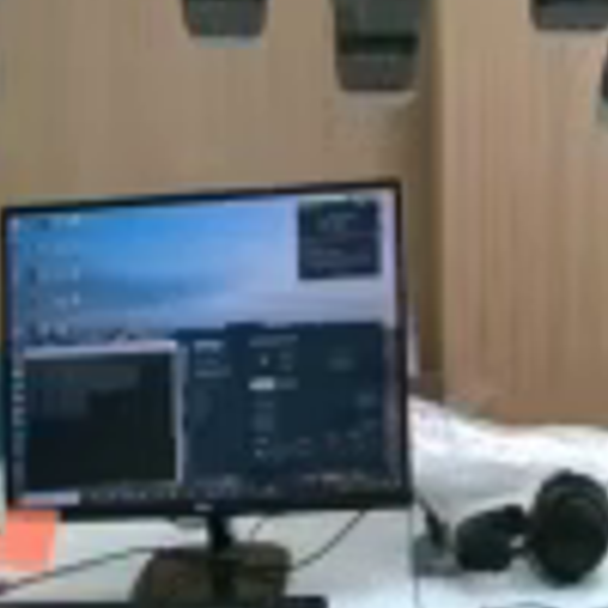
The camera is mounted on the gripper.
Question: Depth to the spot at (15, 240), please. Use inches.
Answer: 45.2 in

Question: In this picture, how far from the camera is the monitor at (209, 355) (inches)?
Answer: 43.7 in

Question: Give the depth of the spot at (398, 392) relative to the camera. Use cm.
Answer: 107.8 cm

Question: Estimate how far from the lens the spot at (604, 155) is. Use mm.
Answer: 2682 mm

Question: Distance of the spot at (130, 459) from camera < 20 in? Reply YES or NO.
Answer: NO

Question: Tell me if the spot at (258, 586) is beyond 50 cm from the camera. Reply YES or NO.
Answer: YES

